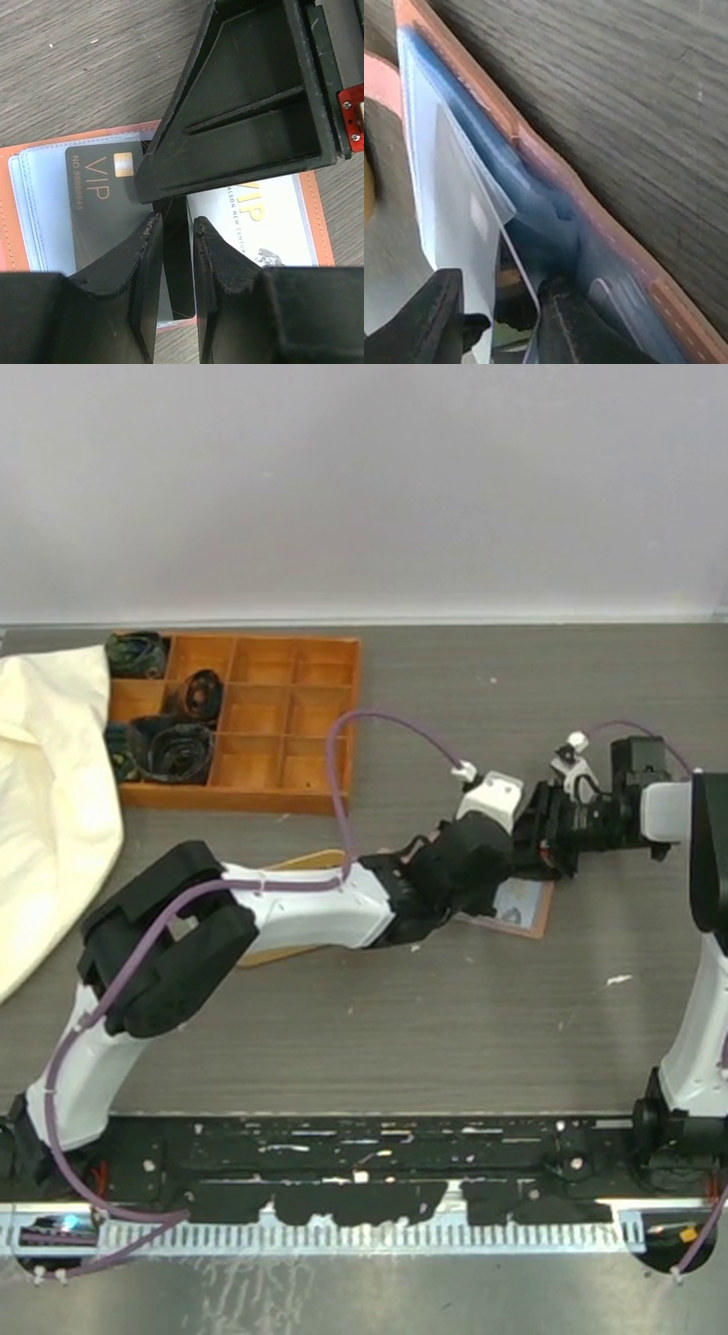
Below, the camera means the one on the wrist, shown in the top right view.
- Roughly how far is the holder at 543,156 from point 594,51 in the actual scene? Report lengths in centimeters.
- 2.7cm
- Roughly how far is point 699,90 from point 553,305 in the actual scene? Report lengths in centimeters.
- 4.7cm
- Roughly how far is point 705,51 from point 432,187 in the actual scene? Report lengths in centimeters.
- 10.2cm
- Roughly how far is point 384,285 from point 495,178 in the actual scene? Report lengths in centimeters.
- 25.2cm
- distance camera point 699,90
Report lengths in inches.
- 3.7in
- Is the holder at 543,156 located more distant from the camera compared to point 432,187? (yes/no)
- no
